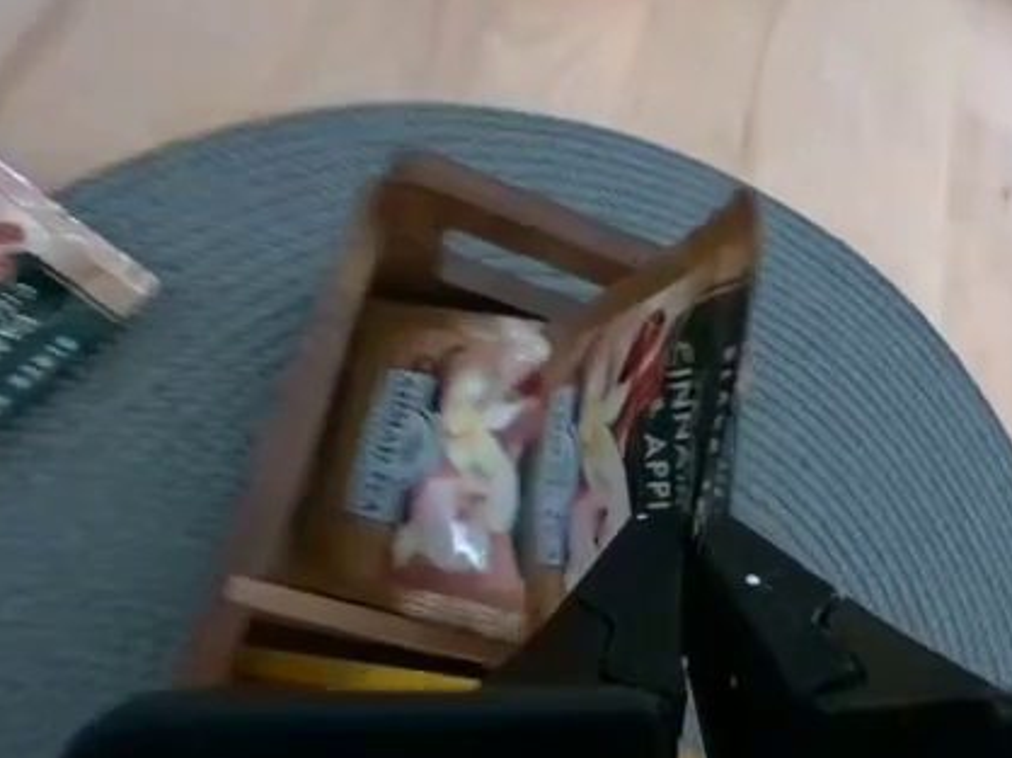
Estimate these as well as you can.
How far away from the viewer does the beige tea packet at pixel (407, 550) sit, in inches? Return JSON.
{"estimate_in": 5.9}
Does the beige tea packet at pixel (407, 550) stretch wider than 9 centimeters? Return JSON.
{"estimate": false}
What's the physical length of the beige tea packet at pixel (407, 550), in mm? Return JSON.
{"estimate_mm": 64}
